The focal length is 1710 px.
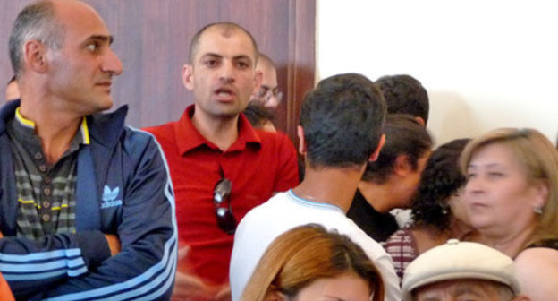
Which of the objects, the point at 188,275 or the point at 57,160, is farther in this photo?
the point at 188,275

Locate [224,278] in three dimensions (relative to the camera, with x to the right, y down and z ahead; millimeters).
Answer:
(-167, 388, 5195)

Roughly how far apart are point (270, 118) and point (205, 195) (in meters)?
1.16

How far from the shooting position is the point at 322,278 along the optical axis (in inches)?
119

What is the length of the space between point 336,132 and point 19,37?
2.72 feet

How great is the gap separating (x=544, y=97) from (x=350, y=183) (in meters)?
2.08

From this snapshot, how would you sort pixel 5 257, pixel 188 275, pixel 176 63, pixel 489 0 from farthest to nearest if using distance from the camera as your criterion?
pixel 176 63 → pixel 489 0 → pixel 188 275 → pixel 5 257

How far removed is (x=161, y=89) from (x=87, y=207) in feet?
12.2

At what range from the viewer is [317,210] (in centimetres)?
412

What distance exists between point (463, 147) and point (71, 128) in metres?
1.28

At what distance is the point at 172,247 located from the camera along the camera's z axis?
406 cm

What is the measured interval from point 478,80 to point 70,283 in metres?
2.92

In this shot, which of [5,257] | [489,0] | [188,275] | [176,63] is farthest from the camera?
[176,63]

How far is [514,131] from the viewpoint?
14.6 ft

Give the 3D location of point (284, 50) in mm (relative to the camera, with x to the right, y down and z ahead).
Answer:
(24, -417, 7133)

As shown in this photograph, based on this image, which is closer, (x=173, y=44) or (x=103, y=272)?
(x=103, y=272)

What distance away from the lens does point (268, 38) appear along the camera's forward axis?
7.20 metres

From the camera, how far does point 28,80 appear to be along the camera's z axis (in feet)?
13.9

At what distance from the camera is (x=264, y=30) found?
7224 millimetres

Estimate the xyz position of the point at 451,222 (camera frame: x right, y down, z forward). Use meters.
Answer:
(0.49, 0.20, 4.83)

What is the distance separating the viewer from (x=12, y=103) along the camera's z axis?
4.27 metres

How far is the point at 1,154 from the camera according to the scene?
403 centimetres
